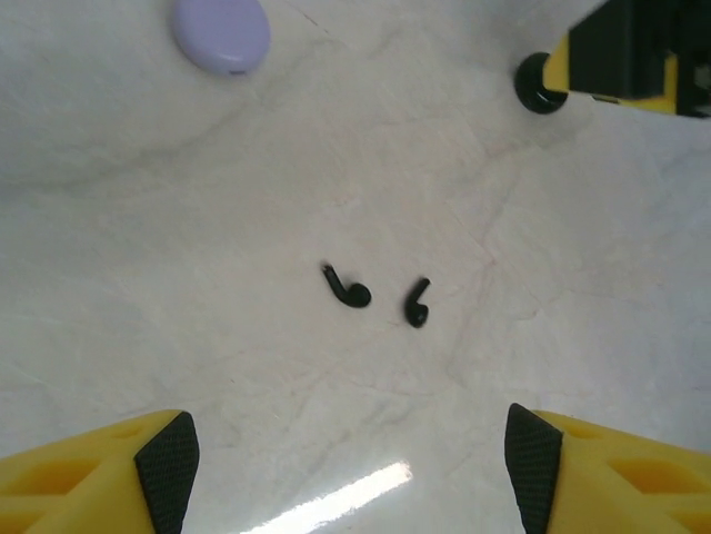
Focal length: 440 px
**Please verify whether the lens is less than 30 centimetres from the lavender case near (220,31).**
Yep

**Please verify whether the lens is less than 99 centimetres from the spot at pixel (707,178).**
Yep

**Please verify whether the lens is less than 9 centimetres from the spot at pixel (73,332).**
Nope

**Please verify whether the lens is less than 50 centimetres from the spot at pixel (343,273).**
Yep

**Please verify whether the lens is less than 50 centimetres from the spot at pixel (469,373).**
Yep

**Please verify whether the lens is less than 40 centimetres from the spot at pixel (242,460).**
Yep

